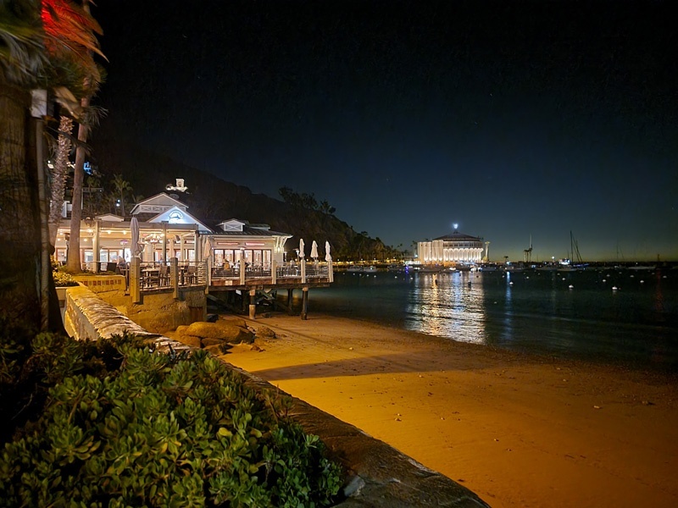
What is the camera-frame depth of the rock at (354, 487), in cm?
235.0
